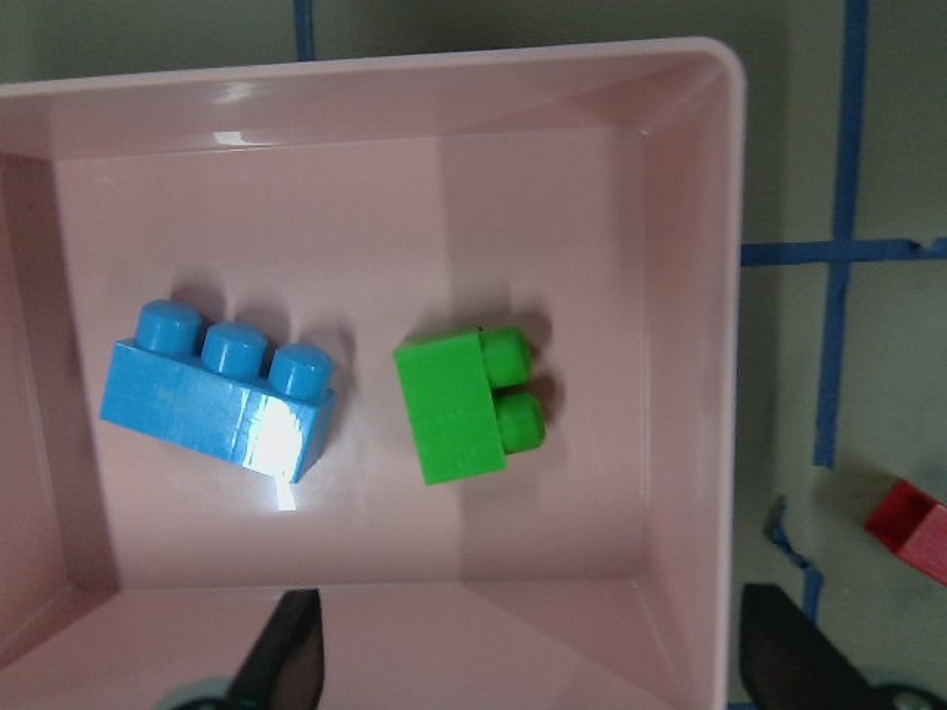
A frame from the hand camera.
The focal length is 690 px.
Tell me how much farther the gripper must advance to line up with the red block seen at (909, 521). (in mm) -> 157 mm
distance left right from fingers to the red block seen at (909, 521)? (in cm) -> right by 19.0 cm
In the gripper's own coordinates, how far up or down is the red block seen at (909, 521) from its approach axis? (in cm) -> down by 3.8 cm
